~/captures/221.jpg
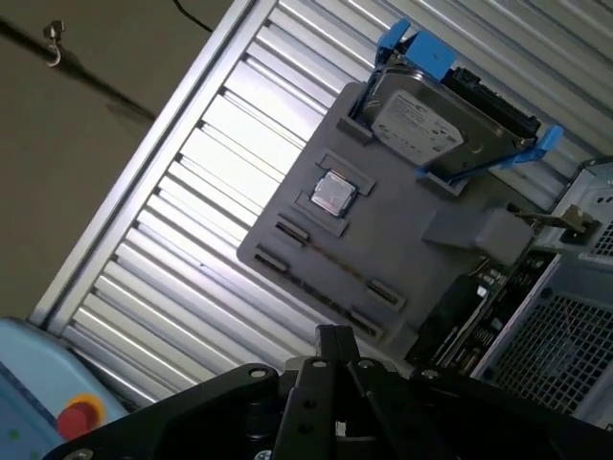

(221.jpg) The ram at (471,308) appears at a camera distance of 0.302 meters.
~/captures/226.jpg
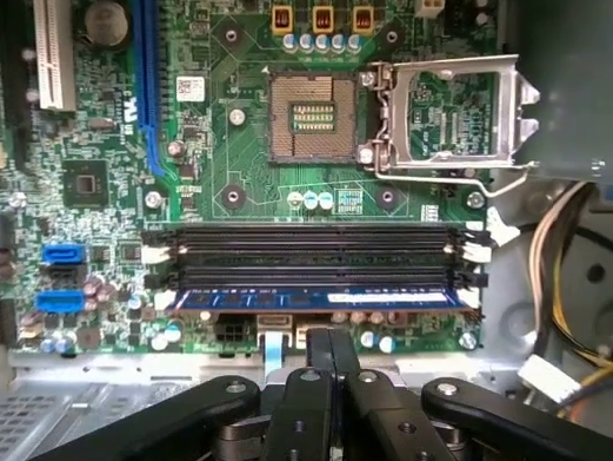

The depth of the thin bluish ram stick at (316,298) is 0.215 meters.
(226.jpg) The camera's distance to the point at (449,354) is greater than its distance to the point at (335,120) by 0.034 meters.
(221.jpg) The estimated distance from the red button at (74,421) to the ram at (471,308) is 0.356 meters.
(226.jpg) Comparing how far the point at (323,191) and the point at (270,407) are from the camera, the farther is the point at (323,191).
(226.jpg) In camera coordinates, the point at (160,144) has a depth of 0.219 meters.
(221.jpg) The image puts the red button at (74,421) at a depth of 0.332 meters.
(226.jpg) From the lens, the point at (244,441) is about 0.106 meters away.
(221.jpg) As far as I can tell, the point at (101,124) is 1.121 meters from the camera.
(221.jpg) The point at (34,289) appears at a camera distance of 1.159 meters.
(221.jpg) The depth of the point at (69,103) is 1.117 meters.
